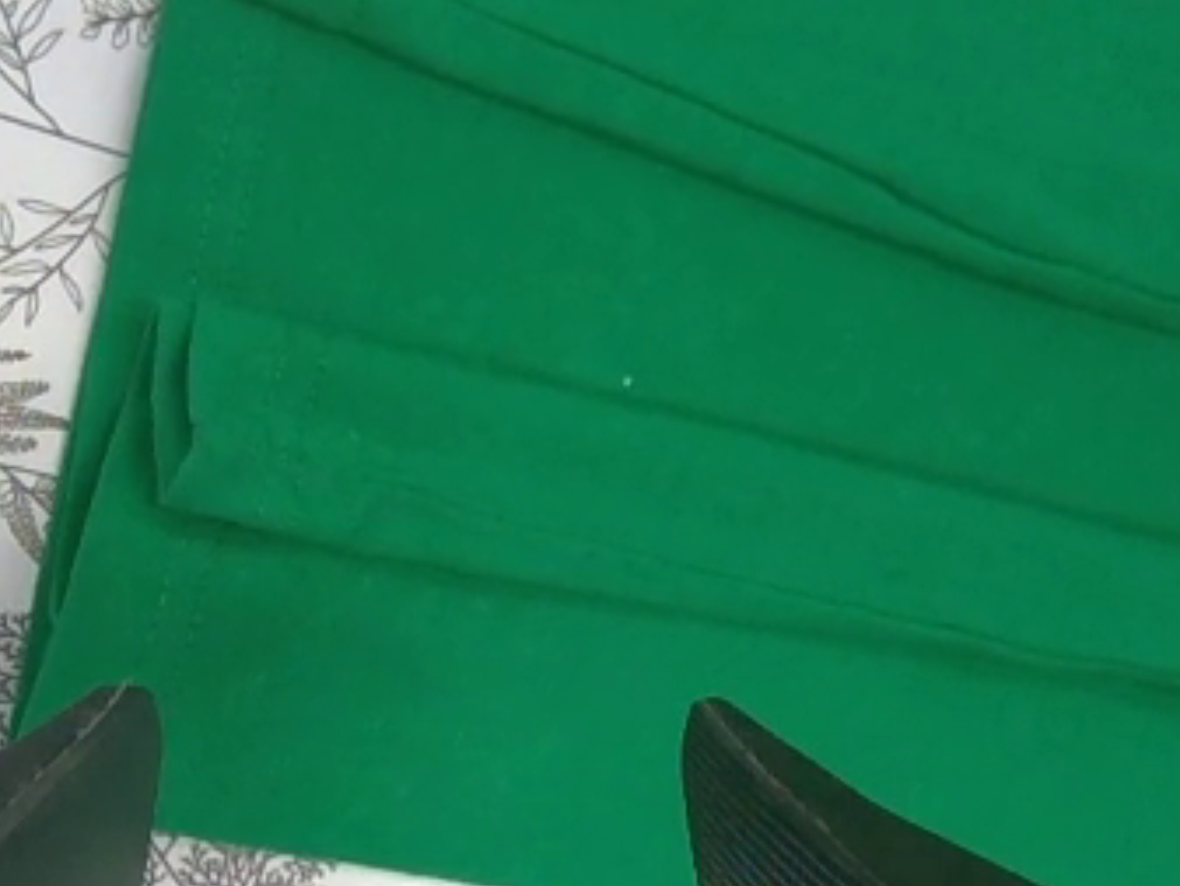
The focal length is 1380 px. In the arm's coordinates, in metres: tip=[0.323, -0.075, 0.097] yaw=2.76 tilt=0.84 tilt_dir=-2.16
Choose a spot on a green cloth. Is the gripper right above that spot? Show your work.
Green cloth: at (873, 225)
Where the gripper would land: (310, 648)
Error right in the image: about 0.097 m
Error up in the image: about 0.071 m
Image right, in the arm's axes = (cos(yaw), sin(yaw)) = (cos(2.76), sin(2.76)) = (-0.928, 0.372)
Image up, in the arm's axes = (-sin(yaw), cos(yaw)) = (-0.372, -0.928)
Move = error right * image right + error up * image up = 0.097 * (-0.928, 0.372) + 0.071 * (-0.372, -0.928) = (-0.116, -0.030) m
Goal = tip + move = (0.323, -0.075) + (-0.116, -0.030) = (0.207, -0.105) m
Distance to move = sqrt((-0.116)^2 + (-0.030)^2) = 0.120 m
Lined up (within 0.02 m)? 0.120 >= 0.02, so no
